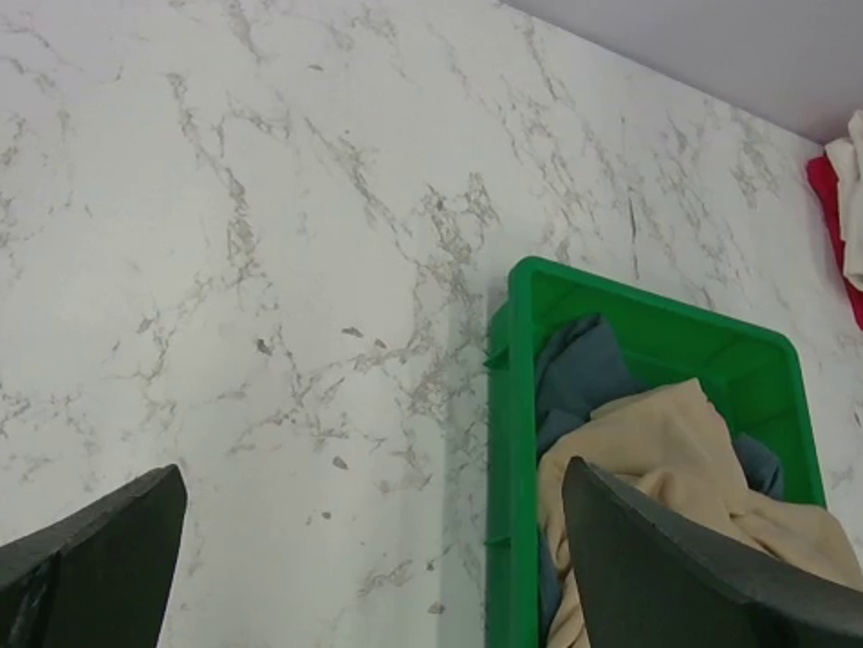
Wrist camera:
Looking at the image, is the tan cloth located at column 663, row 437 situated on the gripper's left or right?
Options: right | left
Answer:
right
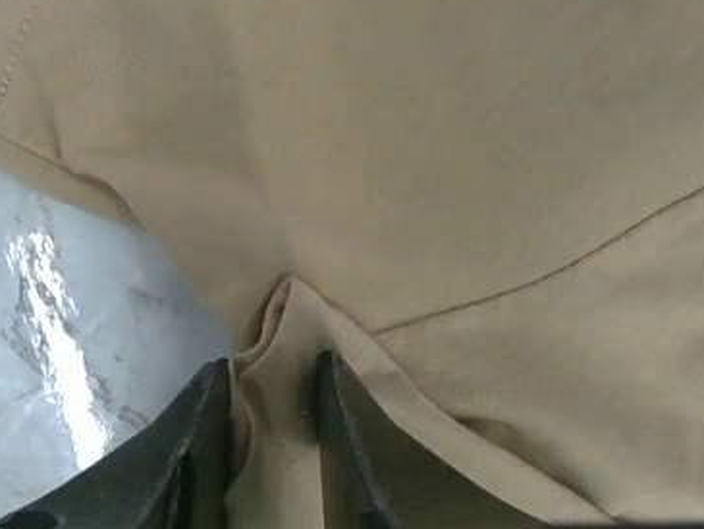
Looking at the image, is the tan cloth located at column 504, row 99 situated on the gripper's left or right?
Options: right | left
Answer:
right
